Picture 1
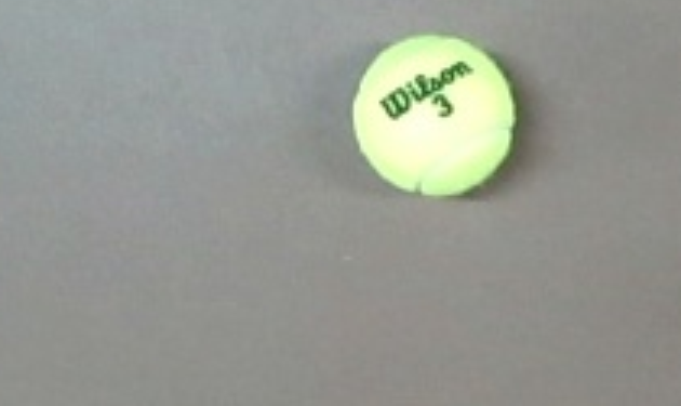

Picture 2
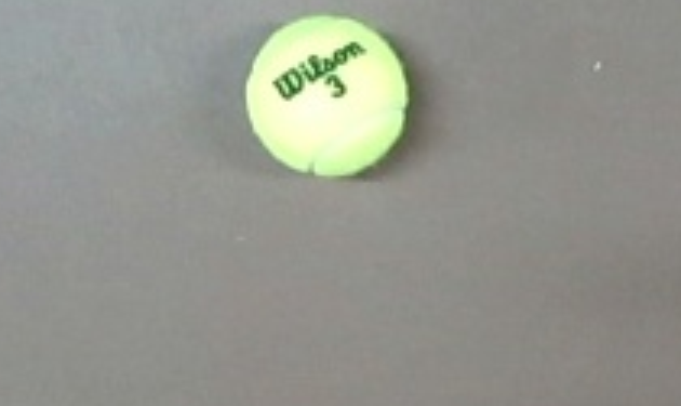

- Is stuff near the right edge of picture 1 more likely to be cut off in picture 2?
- no
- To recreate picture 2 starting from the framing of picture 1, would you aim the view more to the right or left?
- right
